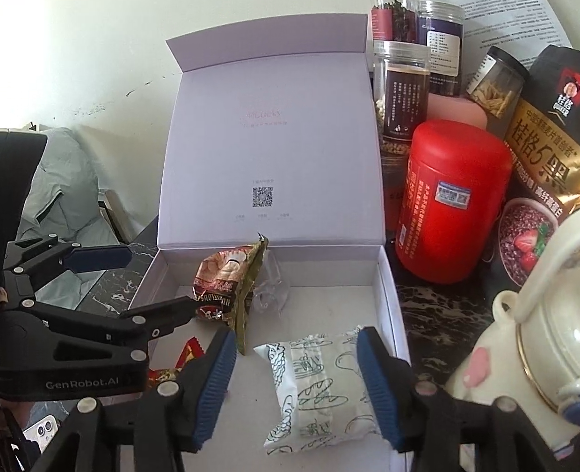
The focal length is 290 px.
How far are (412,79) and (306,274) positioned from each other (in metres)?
0.219

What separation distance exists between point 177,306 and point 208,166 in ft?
0.546

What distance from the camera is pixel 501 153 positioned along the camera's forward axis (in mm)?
188

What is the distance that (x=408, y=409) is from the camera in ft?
0.222

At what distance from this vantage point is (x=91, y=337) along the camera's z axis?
0.335 feet

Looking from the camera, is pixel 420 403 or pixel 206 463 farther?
pixel 206 463

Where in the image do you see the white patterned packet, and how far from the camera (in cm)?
(322, 393), 15.5 cm

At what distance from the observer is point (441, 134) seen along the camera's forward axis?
213 millimetres

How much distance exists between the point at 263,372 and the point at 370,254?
141 millimetres

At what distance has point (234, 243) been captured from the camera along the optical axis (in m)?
0.264

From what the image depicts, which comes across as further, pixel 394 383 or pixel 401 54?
pixel 401 54

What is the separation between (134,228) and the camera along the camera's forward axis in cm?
84.2

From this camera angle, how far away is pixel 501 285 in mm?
232

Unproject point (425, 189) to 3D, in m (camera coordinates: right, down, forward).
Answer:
(0.119, -0.042, 0.231)

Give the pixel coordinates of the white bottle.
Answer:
(579, 341)

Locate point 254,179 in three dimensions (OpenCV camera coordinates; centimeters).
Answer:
(-3.4, -5.4, 26.9)

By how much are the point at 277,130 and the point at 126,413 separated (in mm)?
265

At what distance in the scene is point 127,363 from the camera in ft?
0.314

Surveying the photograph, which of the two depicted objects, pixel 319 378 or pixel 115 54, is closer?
pixel 319 378
